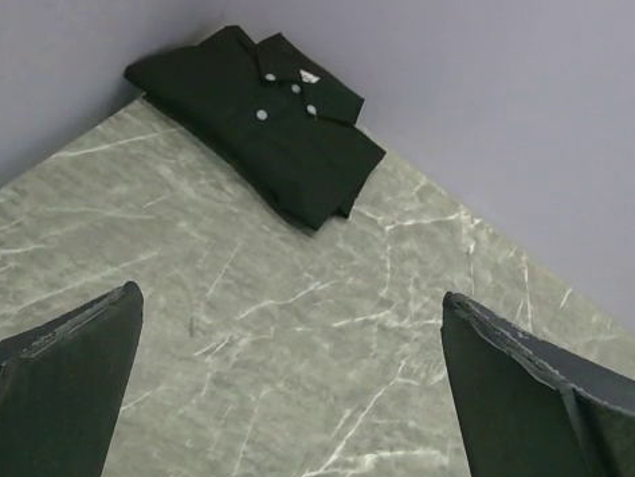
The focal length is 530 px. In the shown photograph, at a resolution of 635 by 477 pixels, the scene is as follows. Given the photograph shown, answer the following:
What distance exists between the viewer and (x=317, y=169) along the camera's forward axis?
1.973ft

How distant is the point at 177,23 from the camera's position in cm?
60.3

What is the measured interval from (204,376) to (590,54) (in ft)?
1.832

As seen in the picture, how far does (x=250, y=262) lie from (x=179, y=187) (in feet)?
0.348

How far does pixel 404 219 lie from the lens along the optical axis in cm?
69.2

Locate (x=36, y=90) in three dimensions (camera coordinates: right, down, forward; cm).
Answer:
(-22.9, -12.1, 42.3)

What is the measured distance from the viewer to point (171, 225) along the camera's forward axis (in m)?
0.501

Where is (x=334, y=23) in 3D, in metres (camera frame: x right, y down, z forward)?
(0.023, -0.285, 0.695)

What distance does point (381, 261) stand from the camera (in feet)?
2.037

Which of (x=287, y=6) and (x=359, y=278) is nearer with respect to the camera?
(x=359, y=278)

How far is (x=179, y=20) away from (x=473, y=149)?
1.372 ft

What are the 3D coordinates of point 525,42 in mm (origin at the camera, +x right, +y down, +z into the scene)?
(250, -236, 631)

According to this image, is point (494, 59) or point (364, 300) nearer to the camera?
point (364, 300)

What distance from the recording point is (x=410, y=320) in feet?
1.926

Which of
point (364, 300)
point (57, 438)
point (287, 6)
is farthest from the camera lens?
point (287, 6)

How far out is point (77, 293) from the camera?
0.417 meters

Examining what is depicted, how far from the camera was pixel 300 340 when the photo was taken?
0.498 metres

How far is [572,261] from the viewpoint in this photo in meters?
0.781

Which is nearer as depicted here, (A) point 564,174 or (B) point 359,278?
(B) point 359,278

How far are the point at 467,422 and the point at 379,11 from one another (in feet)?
2.092

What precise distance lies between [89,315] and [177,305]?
1.140 feet

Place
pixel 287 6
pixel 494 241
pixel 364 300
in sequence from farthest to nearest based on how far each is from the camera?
pixel 494 241
pixel 287 6
pixel 364 300

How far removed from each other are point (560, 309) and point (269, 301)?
1.537ft
